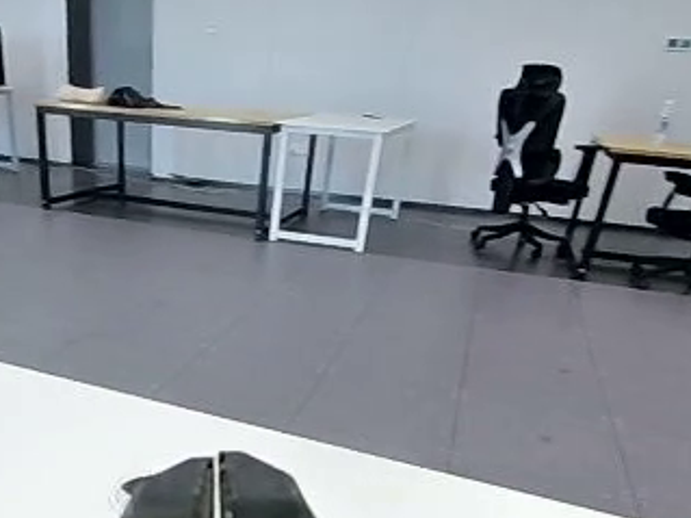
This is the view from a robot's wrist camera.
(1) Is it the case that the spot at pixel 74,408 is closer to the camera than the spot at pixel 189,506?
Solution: nope
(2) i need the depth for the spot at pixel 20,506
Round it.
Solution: 36 centimetres
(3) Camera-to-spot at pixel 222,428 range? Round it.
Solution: 47 centimetres
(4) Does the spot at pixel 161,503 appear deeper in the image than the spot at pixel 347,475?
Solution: nope
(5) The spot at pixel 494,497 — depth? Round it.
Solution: 42 centimetres
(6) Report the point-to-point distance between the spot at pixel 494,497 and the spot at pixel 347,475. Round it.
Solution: 9 centimetres
